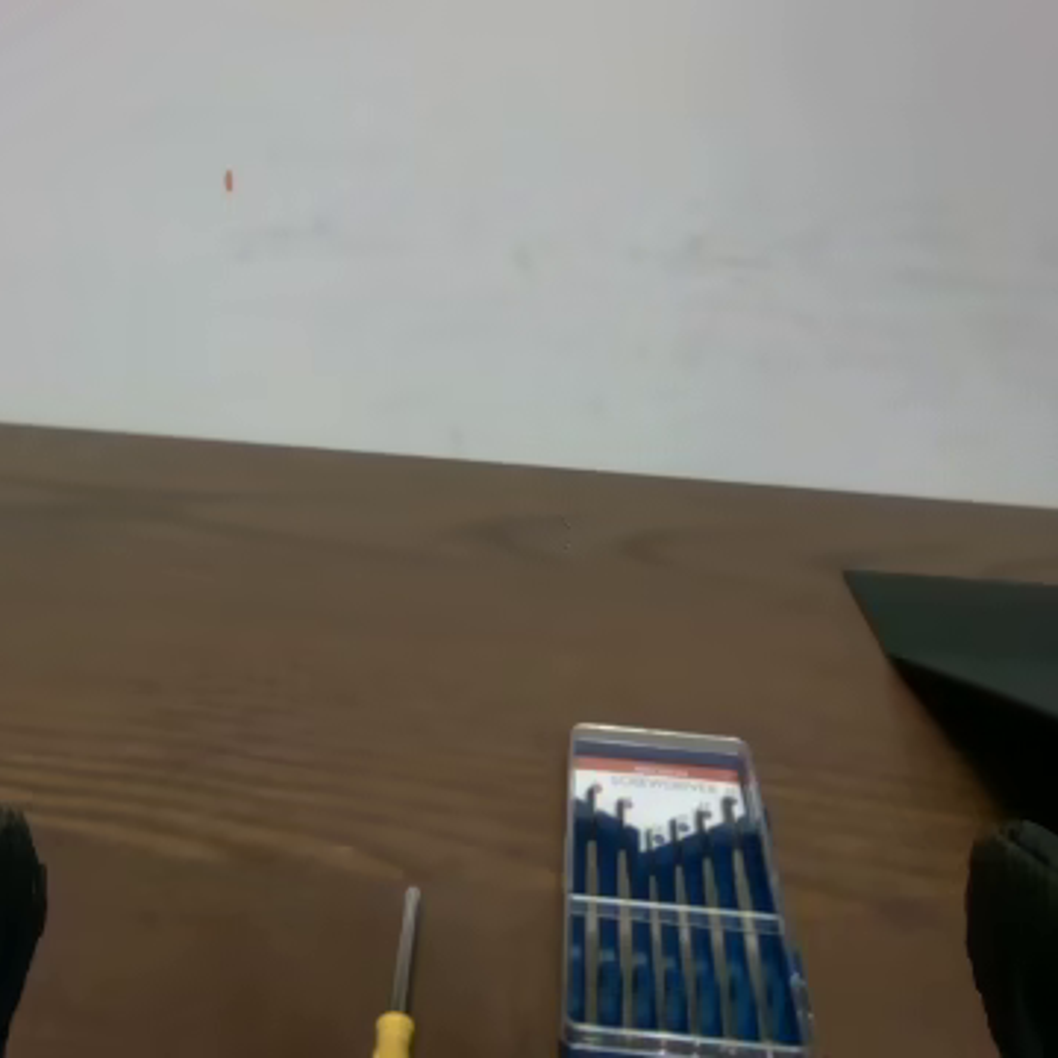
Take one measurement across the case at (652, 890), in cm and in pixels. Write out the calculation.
Real span ~ 7.0 cm
Endpoints: (568, 890), (777, 890)
Span in pixels = 777 - 568 = 209 px
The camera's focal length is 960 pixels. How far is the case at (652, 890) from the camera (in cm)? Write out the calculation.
Depth = focal length * real span / span in pixels = 960 * 7.0 / 209 = 32.2 cm
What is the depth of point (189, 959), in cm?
29.0
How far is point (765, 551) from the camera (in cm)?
54.6
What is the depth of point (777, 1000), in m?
0.274
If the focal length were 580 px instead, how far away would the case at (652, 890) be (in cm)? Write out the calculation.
Depth = focal length * real span / span in pixels = 580 * 7.0 / 209 = 19.4 cm
